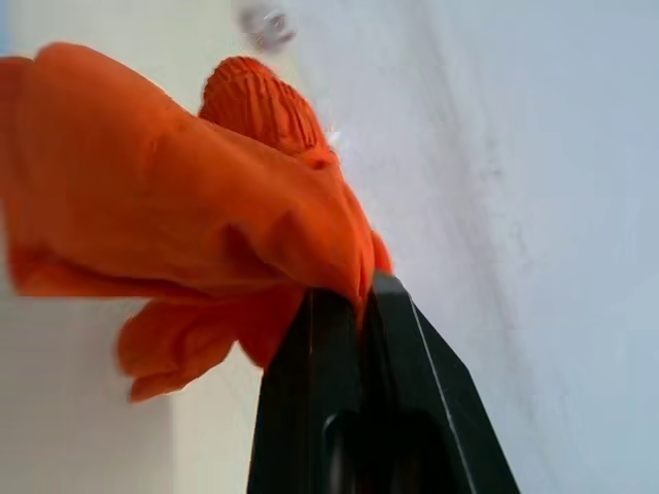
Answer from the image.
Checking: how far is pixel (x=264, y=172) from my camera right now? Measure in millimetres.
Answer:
87 mm
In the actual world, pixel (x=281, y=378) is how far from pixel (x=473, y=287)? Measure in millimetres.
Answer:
706 mm
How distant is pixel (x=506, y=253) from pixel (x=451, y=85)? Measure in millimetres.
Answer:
291 mm
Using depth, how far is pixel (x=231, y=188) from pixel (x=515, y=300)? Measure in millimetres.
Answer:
724 mm
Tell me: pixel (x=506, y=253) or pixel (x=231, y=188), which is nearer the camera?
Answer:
Pixel (x=231, y=188)
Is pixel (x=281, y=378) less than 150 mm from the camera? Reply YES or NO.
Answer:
YES
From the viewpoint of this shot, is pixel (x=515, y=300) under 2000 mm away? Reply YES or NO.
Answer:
YES
